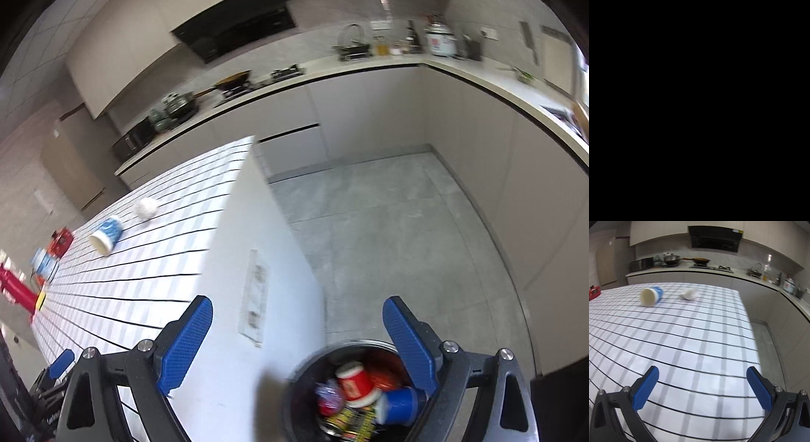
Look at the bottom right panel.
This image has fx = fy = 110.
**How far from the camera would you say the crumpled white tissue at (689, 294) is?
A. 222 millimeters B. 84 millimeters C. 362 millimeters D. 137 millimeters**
C

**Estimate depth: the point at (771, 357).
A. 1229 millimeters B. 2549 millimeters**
A

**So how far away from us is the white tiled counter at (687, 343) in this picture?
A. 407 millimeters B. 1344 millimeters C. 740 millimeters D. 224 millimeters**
D

